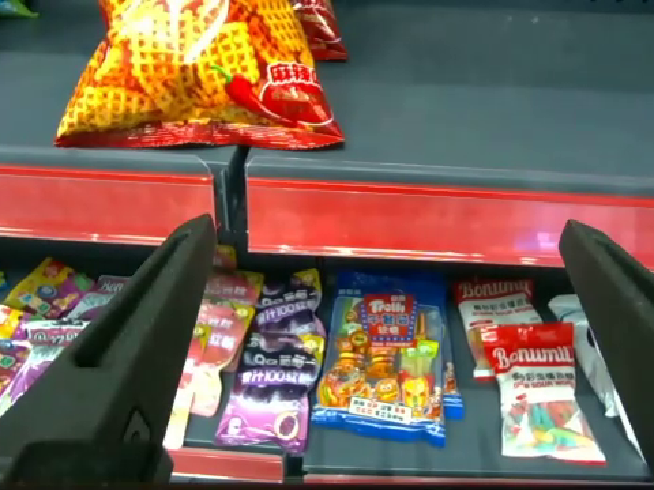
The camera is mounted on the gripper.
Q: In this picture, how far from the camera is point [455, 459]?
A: The depth is 44.6 centimetres.
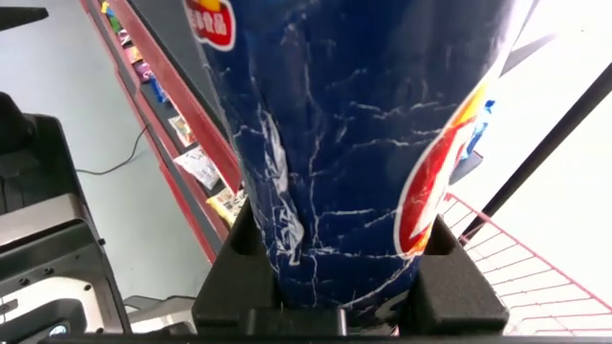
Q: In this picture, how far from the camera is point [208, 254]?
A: The depth is 103.3 centimetres.
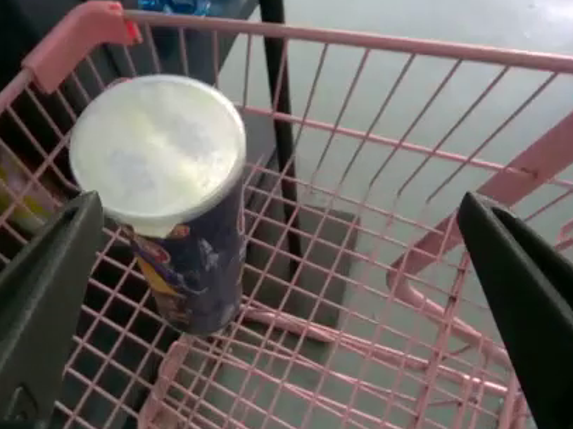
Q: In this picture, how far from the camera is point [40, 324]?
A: The depth is 7.9 centimetres.
